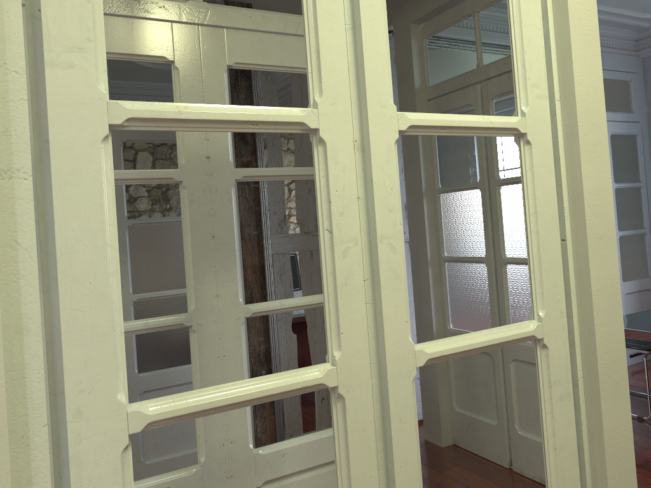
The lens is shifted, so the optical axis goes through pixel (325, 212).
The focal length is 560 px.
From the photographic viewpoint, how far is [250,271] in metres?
3.40

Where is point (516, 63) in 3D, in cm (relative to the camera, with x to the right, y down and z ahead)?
(41, -32, 122)

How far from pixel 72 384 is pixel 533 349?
8.70ft

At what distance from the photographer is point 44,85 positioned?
2.55 ft

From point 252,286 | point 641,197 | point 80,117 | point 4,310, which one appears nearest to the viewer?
point 4,310

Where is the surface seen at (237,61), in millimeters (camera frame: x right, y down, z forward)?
(-283, -484, 1808)

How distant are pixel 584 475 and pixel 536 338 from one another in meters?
0.34

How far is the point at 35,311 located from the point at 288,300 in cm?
117

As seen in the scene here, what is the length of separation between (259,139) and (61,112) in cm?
271

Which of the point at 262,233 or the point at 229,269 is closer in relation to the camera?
the point at 229,269

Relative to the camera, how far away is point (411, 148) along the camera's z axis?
3615 millimetres

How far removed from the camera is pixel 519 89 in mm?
1214

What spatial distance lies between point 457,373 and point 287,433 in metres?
1.11

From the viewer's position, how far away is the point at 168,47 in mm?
1703

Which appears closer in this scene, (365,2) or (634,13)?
(365,2)

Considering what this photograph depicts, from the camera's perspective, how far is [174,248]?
319cm

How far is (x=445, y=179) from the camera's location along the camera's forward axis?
3490 mm

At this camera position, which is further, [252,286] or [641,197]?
[641,197]

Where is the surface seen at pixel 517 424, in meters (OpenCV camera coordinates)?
(1.05, 1.16, 3.08)

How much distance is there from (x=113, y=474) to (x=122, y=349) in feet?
0.55

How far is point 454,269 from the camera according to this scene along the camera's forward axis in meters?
3.46

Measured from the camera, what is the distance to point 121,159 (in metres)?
3.07

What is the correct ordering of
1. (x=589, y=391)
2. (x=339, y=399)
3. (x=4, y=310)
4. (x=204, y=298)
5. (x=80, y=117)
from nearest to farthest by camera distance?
1. (x=4, y=310)
2. (x=80, y=117)
3. (x=339, y=399)
4. (x=589, y=391)
5. (x=204, y=298)
